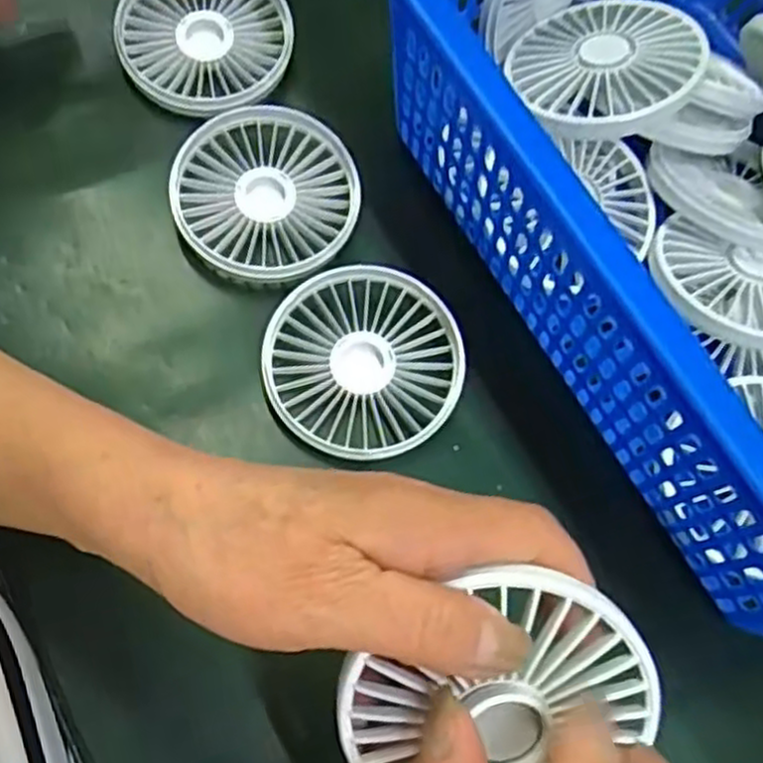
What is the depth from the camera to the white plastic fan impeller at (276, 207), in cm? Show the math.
Edge pixels: (168, 196), (361, 196)
Actual size across the line of sight ≈ 9.3 cm
Size in the image = 361 - 168 = 193 px
Focal length ≈ 760 px
Depth = focal length × actual size / size in the image = 760 × 9.3 / 193 = 36.6 cm
